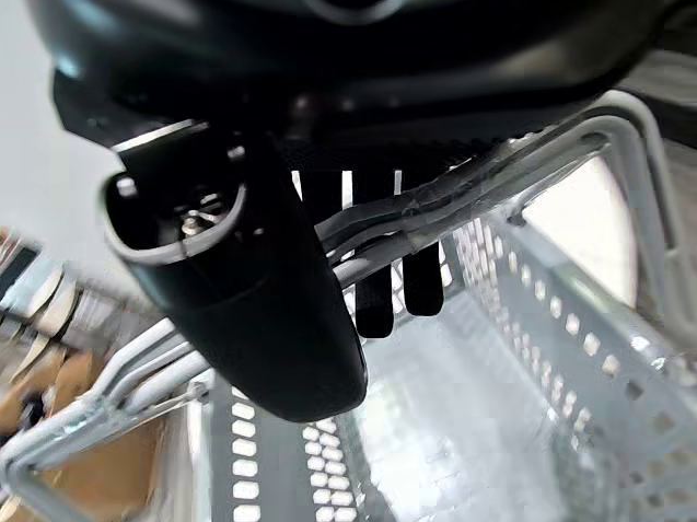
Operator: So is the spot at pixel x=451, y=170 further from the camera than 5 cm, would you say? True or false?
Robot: true
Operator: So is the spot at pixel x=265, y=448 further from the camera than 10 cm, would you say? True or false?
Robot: true
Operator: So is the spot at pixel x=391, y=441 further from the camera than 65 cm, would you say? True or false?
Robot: false
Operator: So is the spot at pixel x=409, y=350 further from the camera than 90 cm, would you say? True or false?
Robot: false
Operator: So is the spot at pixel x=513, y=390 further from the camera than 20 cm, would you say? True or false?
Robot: true
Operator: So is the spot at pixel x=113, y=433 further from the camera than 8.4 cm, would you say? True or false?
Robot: true
